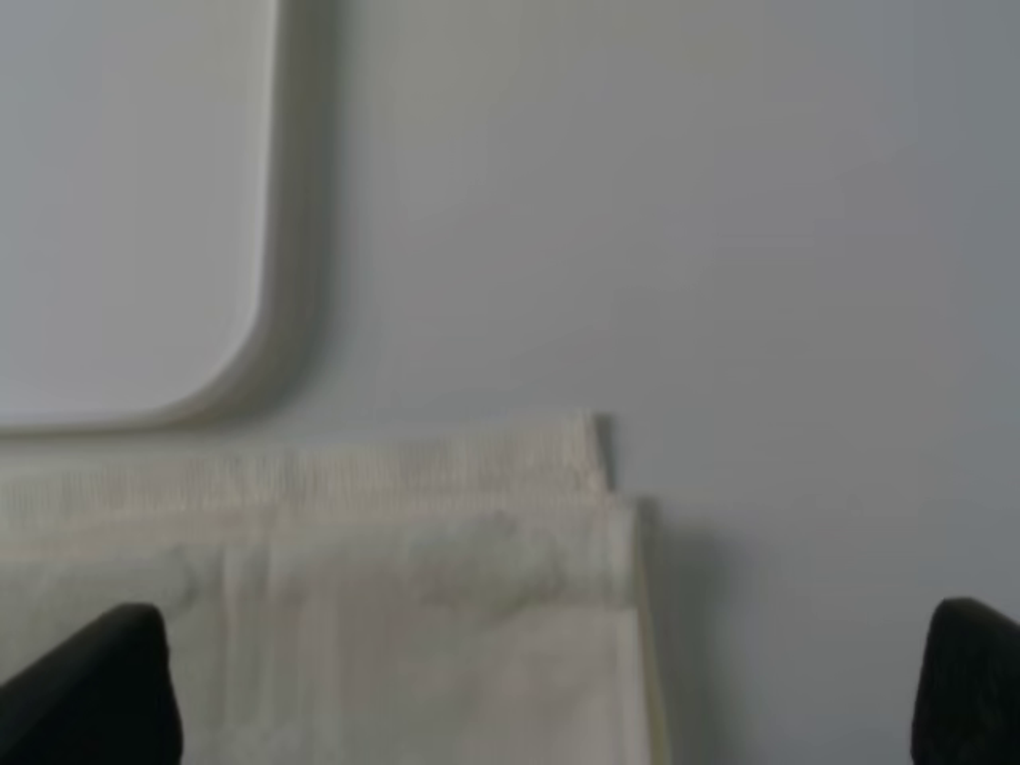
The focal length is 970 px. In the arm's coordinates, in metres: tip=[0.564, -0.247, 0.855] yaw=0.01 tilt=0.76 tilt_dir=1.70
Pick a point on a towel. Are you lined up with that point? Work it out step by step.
Towel: pixel (423, 601)
Spot straight below the gripper: (564, 691)
Gap right in the picture ≈ -0.035 m
Gap up in the picture ≈ 0.021 m
Picture right, in the arm's axes = (cos(yaw), sin(yaw)) = (cos(0.01), sin(0.01)) = (1.000, 0.010)
Picture up, in the arm's axes = (-sin(yaw), cos(yaw)) = (-0.010, 1.000)
Move = gap right × picture right + gap up × picture up = -0.035 × (1.000, 0.010) + 0.021 × (-0.010, 1.000) = (-0.035, 0.021) m
Goal = tip + move = (0.564, -0.247) + (-0.035, 0.021) = (0.529, -0.226) m
Length of the move = √((-0.035)² + 0.021²) = 0.041 m
Lined up (within 0.02 m)? 0.041 ≥ 0.02, so no
